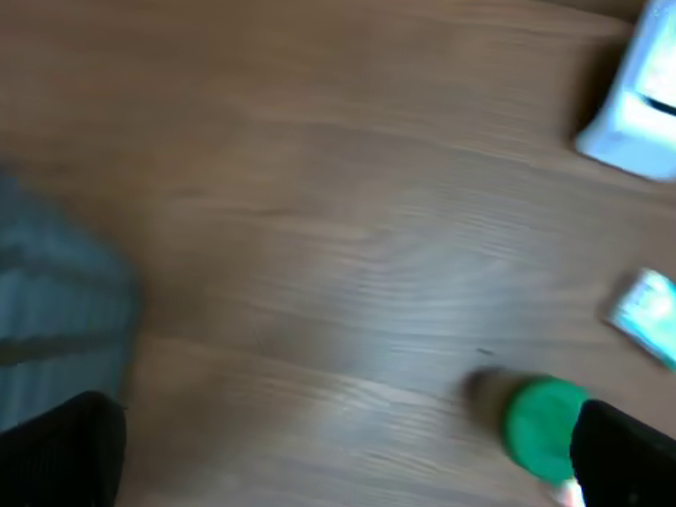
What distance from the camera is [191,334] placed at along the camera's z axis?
1.249 ft

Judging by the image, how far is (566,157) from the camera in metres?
0.421

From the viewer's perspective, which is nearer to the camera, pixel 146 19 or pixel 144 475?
pixel 144 475

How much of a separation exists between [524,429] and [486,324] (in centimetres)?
10.8

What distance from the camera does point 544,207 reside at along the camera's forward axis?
0.413 metres

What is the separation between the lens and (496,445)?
1.250ft

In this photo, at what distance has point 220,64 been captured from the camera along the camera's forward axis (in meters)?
0.416

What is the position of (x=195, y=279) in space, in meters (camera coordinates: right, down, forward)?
(-0.116, 0.021, 0.387)

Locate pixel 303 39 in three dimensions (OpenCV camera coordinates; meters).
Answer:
(-0.031, -0.192, 0.424)

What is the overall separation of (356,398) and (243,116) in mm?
256

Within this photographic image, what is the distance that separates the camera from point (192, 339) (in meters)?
0.380

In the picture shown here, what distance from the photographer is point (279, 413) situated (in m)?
0.375

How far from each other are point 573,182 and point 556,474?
0.814 ft

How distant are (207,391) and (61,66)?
0.305m

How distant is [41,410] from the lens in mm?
223

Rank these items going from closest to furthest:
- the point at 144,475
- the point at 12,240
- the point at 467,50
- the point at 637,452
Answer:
the point at 637,452, the point at 12,240, the point at 144,475, the point at 467,50

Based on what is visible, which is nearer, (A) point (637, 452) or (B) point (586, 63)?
(A) point (637, 452)

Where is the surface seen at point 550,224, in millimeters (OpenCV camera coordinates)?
(186, -26, 411)

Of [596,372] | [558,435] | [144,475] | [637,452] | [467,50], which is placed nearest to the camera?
[637,452]

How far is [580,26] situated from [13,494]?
52.8 cm

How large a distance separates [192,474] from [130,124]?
29.1cm

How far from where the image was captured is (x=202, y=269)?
38.9 centimetres

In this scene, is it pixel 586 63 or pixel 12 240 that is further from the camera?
pixel 586 63
